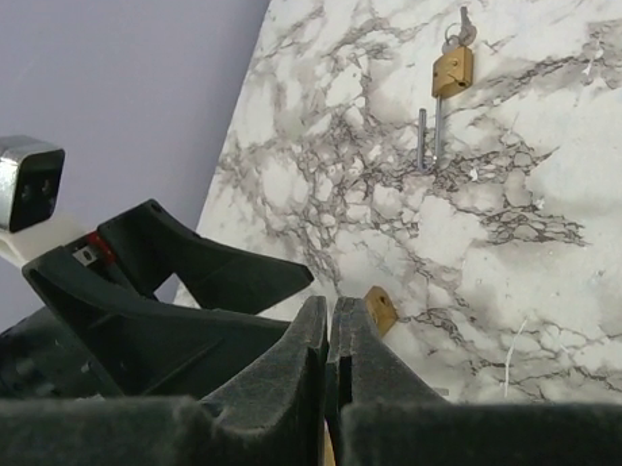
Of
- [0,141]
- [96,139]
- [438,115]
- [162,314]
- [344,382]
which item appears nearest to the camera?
[344,382]

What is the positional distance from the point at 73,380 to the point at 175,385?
6.5cm

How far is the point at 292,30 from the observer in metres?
0.618

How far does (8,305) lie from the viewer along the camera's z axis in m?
0.684

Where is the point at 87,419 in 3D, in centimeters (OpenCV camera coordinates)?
(-1.4, 1.2, 3.5)

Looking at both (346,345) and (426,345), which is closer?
(346,345)

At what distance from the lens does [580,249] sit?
0.250 meters

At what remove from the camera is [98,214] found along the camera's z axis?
0.702 m

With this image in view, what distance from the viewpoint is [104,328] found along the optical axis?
0.815 ft

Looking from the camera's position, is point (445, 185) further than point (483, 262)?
Yes

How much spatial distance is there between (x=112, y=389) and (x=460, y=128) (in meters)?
0.252

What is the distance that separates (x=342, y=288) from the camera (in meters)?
0.413

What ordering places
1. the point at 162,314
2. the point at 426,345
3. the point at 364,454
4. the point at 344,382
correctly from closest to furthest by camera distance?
1. the point at 364,454
2. the point at 344,382
3. the point at 162,314
4. the point at 426,345

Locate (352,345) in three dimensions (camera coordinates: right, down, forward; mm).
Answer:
(8, 22, 104)

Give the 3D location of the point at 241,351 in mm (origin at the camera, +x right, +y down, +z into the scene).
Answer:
(-33, 57, 260)

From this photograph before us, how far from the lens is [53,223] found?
0.302m

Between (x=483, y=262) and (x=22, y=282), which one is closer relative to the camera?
(x=483, y=262)

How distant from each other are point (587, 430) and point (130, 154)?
0.723 metres

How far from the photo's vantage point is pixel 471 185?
32.3 cm

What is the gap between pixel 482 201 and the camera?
313 mm

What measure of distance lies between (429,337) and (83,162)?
1.715 ft

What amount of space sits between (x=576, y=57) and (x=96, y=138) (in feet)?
1.875

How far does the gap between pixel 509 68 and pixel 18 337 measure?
0.321m
